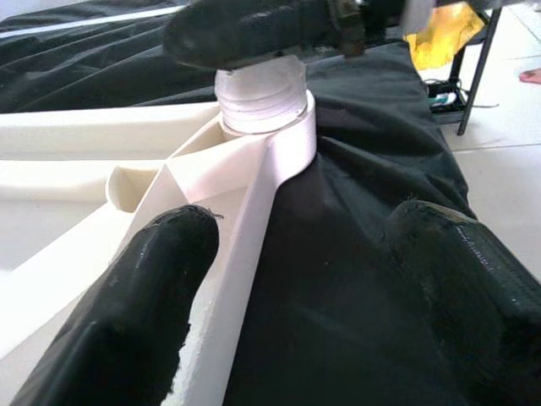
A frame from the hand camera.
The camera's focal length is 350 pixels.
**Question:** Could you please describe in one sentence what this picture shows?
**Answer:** Black gripper fingers are around a white ribbed structure with a clear ridged piece sitting in its corner ring, next to a wrinkled black sheet on a pale tiled floor.

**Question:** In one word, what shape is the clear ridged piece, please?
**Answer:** Cylindrical

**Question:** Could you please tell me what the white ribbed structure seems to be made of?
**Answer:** It seems to be made of plastic.

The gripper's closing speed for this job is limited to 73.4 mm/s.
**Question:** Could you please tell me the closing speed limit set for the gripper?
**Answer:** 73.4 mm/s

**Question:** Can you tell me whether the point at (476, 288) or the point at (234, 79) is closer to the camera?
**Answer:** The point at (476, 288).

**Question:** What depth would a depth sensor at the camera report for the point at (320, 264)? I need it in centimeters.
**Answer:** About 17.3 centimeters.

**Question:** how far away is the thin metal stand at (479, 69) from the camera in this shot
I need it in centimeters.
**Answer:** About 82.9 centimeters.

